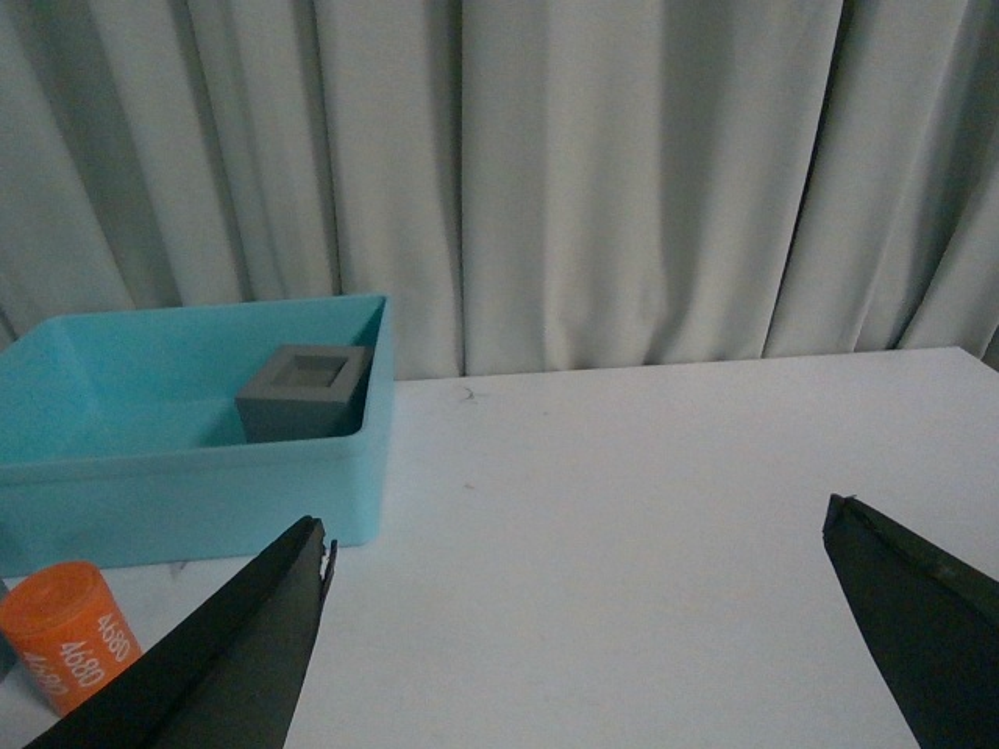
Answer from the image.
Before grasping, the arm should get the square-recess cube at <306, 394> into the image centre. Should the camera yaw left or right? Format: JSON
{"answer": "left"}
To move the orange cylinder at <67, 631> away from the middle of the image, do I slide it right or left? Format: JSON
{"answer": "left"}
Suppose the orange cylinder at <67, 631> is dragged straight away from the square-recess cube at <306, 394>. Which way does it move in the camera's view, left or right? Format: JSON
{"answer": "left"}
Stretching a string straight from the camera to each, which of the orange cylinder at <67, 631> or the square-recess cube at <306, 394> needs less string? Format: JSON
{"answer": "the orange cylinder"}
